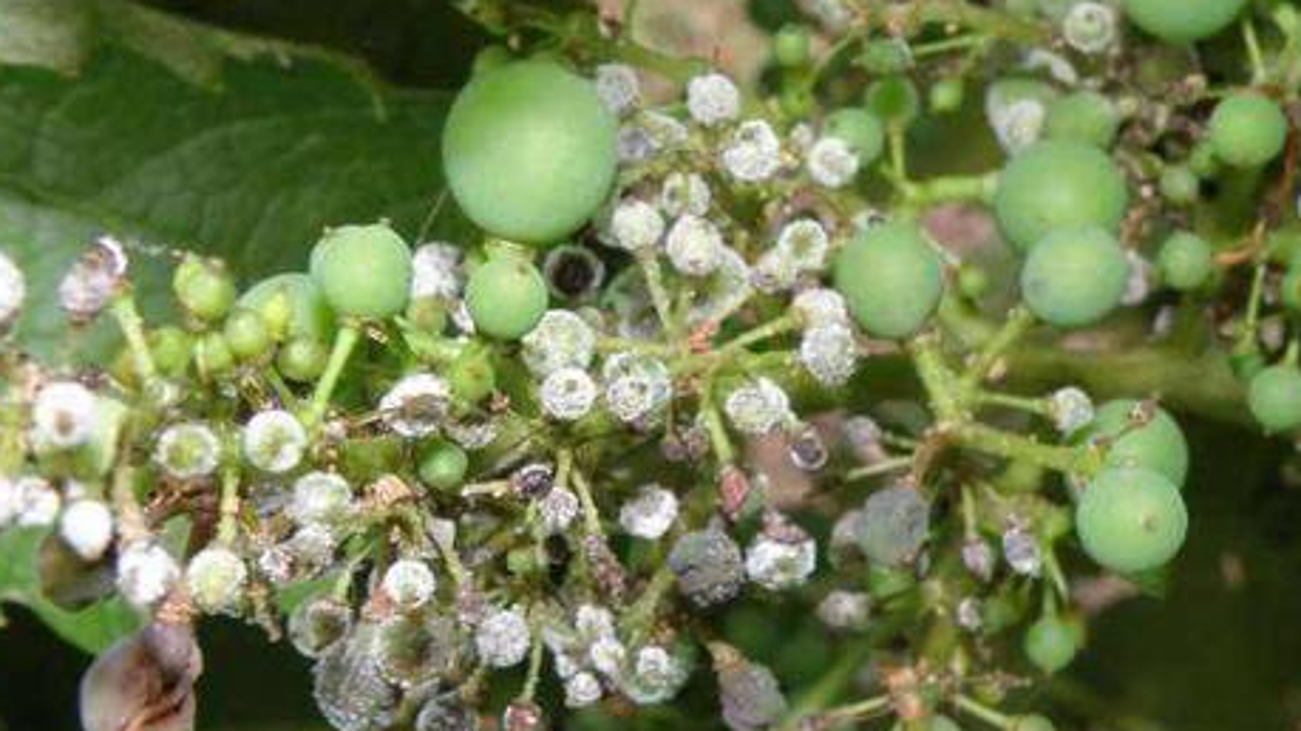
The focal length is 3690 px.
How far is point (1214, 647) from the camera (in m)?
0.391
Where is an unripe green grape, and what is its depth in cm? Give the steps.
Pixel: (528, 151)
Edges: (514, 63), (545, 245)
Apparent span = sqrt((545 - 514)^2 + (245 - 63)^2) = 185 px
True span: about 1.1 cm
Distance from the camera = focal length * true span / apparent span = 3690 * 1.1 / 185 = 21.9 cm
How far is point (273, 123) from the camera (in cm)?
26.4
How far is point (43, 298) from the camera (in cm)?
26.1
